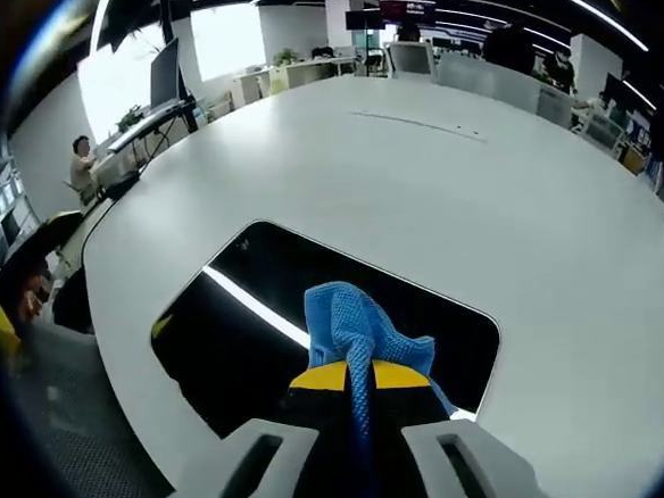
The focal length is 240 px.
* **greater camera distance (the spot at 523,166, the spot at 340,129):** spot at 340,129
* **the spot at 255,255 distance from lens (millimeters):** 195
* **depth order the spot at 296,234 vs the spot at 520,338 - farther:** spot at 296,234
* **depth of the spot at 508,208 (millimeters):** 206
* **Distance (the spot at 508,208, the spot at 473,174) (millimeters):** 71
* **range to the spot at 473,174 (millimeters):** 255
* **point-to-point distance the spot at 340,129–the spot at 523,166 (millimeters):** 316
